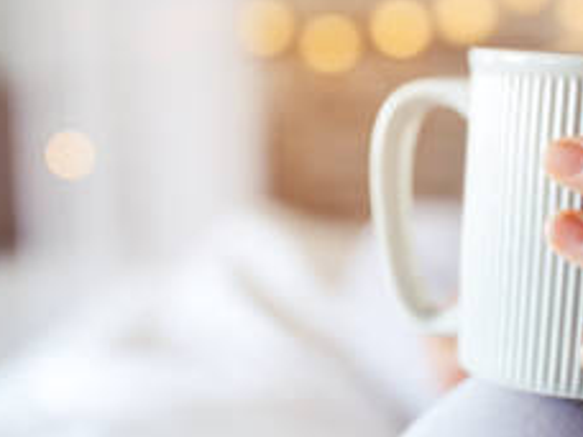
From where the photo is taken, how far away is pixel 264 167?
220 cm

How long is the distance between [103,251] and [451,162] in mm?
989

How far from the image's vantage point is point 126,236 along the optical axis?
83.4 inches

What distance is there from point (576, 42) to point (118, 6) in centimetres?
139

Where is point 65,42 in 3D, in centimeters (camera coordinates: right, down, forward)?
(-52, -40, 211)

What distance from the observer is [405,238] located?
17.2 inches

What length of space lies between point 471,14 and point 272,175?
0.82m

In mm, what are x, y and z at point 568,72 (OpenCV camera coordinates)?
(99, -52, 331)

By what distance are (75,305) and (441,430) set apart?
5.81 ft

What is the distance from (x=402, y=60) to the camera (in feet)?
9.03

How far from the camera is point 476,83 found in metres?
0.37

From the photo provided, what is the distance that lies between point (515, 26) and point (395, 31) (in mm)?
370

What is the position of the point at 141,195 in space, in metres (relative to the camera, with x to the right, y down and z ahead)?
(-0.35, -0.05, 2.12)

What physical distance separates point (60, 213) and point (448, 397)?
1764mm

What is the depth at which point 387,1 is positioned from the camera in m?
2.86

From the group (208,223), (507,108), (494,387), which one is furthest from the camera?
(208,223)

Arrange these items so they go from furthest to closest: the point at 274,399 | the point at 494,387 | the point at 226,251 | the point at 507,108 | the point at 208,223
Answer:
the point at 208,223
the point at 226,251
the point at 274,399
the point at 494,387
the point at 507,108

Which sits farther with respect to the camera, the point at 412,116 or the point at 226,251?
the point at 226,251

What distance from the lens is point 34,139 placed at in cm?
212

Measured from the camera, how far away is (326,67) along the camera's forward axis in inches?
108

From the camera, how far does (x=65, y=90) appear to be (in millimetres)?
2107

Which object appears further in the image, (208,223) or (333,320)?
(208,223)

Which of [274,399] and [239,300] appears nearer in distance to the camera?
[274,399]
